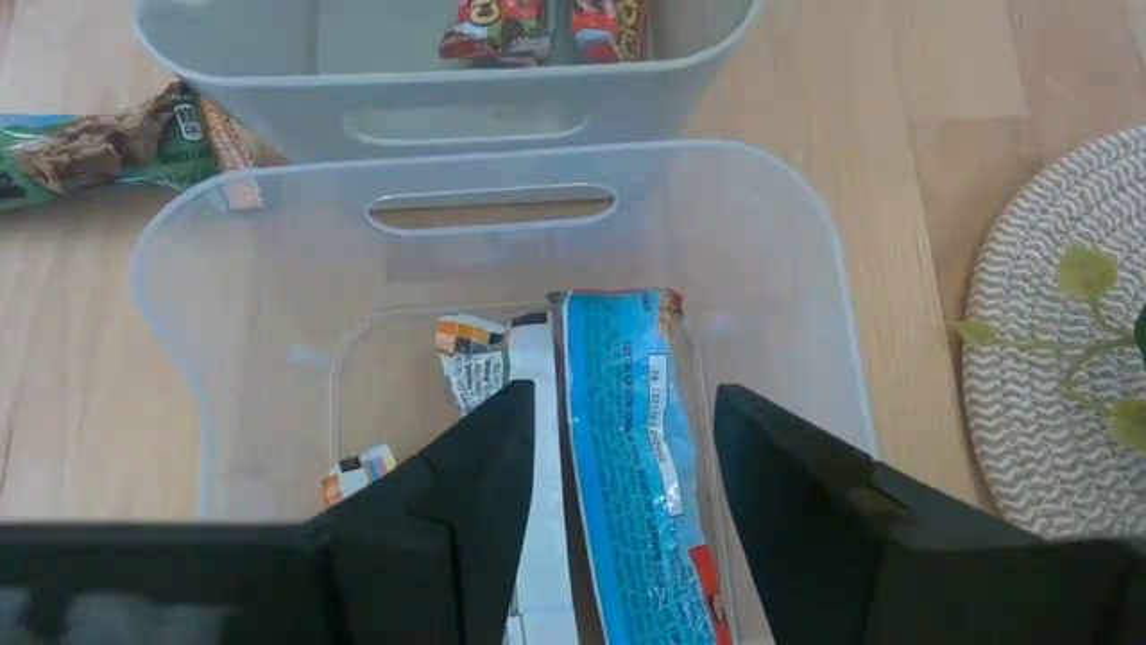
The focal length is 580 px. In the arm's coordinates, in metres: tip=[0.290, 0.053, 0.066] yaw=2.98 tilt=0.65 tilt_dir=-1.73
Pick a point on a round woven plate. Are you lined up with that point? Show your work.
Round woven plate: pixel (1064, 475)
Where the gripper would land if lowered straight down: (612, 444)
Error right in the picture ≈ 0.135 m
Error up in the picture ≈ -0.008 m
Picture right, in the arm's axes = (cos(yaw), sin(yaw)) = (cos(2.98), sin(2.98)) = (-0.987, 0.161)
Picture up, in the arm's axes = (-sin(yaw), cos(yaw)) = (-0.161, -0.987)
Move = error right × picture right + error up × picture up = 0.135 × (-0.987, 0.161) + (-0.008) × (-0.161, -0.987) = (-0.132, 0.030) m
Target = tip + move = (0.290, 0.053) + (-0.132, 0.030) = (0.158, 0.083) m
Length of the move = √((-0.132)² + 0.030²) = 0.135 m
Lined up (within 0.02 m)? 0.135 ≥ 0.02, so no
